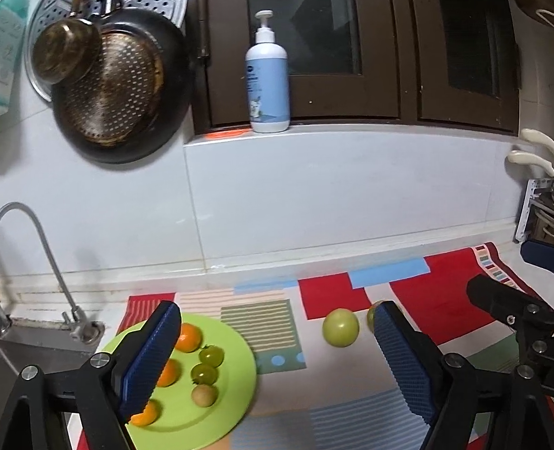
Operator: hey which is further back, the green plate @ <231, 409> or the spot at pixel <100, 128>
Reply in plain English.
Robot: Measured from the camera, the farther of the green plate @ <231, 409> and the spot at pixel <100, 128> is the spot at pixel <100, 128>.
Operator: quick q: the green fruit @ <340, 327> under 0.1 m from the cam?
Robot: No.
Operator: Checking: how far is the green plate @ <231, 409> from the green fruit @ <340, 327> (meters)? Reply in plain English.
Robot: The real-world distance between the green plate @ <231, 409> and the green fruit @ <340, 327> is approximately 0.163 m.
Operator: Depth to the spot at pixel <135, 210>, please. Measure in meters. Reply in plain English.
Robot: In camera coordinates, the spot at pixel <135, 210> has a depth of 0.393 m.
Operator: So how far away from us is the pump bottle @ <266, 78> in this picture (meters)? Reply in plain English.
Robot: The pump bottle @ <266, 78> lies at roughly 0.347 m from the camera.
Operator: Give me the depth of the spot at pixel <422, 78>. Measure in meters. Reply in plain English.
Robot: The spot at pixel <422, 78> is at a depth of 0.422 m.
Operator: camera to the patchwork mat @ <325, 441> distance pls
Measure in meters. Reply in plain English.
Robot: The camera is separated from the patchwork mat @ <325, 441> by 0.211 m.
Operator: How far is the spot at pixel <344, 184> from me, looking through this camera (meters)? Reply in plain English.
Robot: The spot at pixel <344, 184> is at a depth of 0.421 m.
